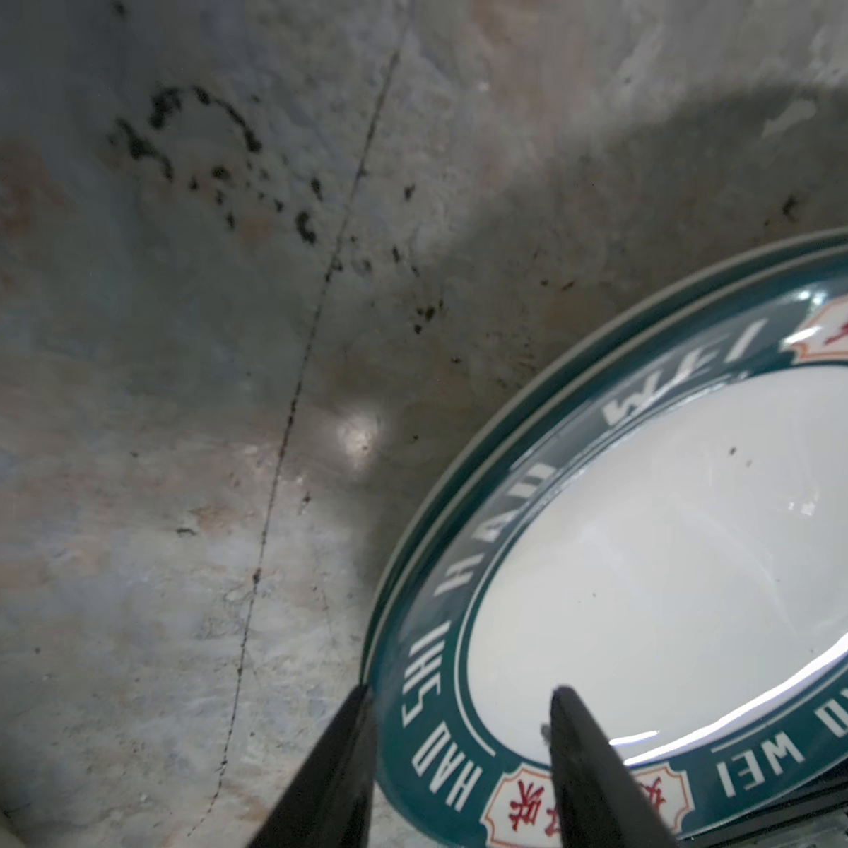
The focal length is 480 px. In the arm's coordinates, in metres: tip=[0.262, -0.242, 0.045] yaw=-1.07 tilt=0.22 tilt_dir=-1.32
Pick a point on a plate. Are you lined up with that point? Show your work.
Plate: at (770, 502)
Where the gripper would land: (439, 636)
Offset right in the image ~ 0.092 m
Offset up in the image ~ 0.014 m
Image right, in the arm's axes = (cos(yaw), sin(yaw)) = (cos(-1.07), sin(-1.07)) = (0.480, -0.877)
Image up, in the arm's axes = (-sin(yaw), cos(yaw)) = (0.877, 0.480)
Move = offset right * image right + offset up * image up = 0.092 * (0.480, -0.877) + 0.014 * (0.877, 0.480) = (0.056, -0.074) m
Target = tip + move = (0.262, -0.242) + (0.056, -0.074) = (0.318, -0.316) m
Distance to move = sqrt(0.056**2 + (-0.074)**2) = 0.093 m
Lined up (within 0.02 m)? 0.093 >= 0.02, so no
